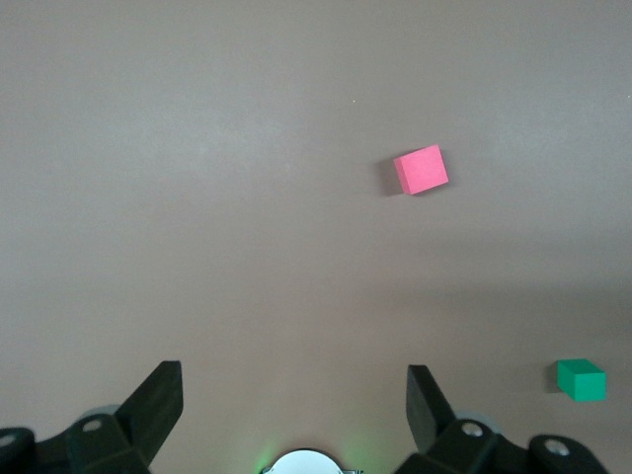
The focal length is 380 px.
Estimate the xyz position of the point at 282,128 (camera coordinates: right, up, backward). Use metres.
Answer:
(-0.060, 0.185, -0.630)

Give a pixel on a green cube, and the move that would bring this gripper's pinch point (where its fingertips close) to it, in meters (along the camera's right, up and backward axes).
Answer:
[580,379], offset (0.442, -0.167, -0.462)

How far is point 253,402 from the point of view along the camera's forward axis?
2.327 feet

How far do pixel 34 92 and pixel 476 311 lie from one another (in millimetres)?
840

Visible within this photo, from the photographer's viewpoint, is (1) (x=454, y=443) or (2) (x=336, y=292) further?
(2) (x=336, y=292)

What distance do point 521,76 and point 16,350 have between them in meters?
1.009

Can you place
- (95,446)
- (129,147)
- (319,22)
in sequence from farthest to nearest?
(129,147)
(319,22)
(95,446)

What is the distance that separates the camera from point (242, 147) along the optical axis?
637 mm

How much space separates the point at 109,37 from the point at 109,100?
99mm

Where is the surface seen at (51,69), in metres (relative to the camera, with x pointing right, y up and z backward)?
(-0.443, 0.285, -0.629)

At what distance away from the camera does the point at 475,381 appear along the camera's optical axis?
686 mm

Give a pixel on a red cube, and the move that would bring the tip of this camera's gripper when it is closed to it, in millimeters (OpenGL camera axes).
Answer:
[422,170], offset (165, 169, -411)

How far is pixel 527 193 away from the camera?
0.631m

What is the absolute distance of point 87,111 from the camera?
2.090 feet

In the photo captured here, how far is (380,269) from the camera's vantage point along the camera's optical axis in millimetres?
660

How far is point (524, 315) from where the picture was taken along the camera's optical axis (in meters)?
0.663

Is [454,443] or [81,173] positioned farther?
[81,173]

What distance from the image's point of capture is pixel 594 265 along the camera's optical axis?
0.645 m

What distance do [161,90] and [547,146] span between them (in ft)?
2.097
